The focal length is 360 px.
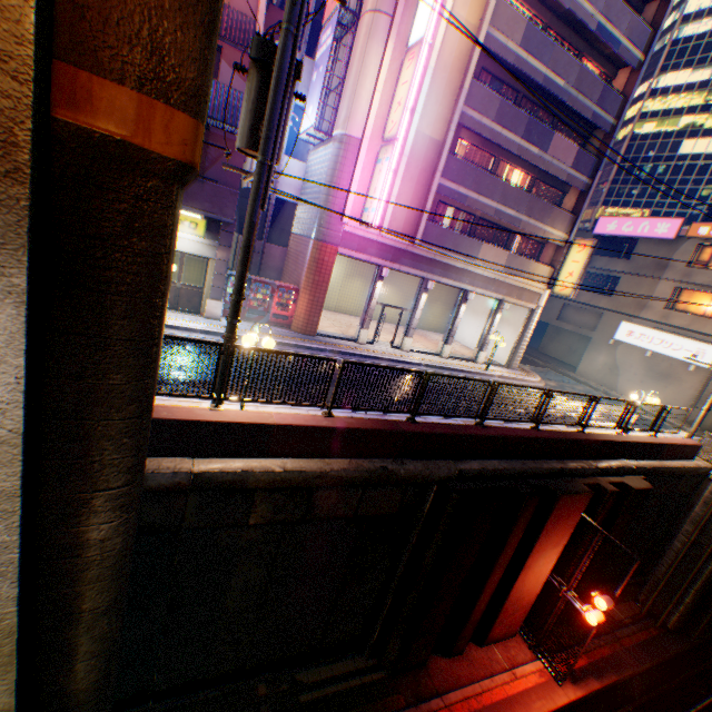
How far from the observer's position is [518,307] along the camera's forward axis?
24.0 meters

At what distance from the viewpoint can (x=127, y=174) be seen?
271cm

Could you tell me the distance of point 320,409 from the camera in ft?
35.4

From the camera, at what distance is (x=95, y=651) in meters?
4.18

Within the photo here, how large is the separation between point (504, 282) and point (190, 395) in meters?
19.6

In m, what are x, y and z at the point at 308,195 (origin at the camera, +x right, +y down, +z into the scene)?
(-2.43, -8.28, 18.33)

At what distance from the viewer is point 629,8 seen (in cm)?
1939

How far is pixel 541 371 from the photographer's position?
2839cm

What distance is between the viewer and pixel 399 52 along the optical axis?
1477 cm

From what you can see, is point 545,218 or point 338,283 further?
point 338,283

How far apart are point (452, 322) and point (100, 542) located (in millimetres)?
19790

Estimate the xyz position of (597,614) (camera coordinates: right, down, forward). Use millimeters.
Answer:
(6919, 7396, 10180)

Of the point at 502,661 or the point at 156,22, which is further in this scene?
the point at 502,661

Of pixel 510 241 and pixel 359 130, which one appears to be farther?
pixel 510 241

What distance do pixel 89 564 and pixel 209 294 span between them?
13.2 m

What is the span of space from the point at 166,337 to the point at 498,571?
10504 millimetres

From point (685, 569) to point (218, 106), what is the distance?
24.9 meters

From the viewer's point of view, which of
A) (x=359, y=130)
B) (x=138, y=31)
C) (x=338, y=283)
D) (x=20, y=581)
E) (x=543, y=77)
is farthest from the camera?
(x=338, y=283)

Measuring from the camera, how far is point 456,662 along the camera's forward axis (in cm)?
1071

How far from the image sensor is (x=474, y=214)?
66.3 ft

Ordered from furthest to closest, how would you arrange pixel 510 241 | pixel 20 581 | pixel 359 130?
1. pixel 510 241
2. pixel 359 130
3. pixel 20 581

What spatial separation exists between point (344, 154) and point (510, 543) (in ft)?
51.8

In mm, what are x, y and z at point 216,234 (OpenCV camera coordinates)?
(-5809, -5069, 14812)
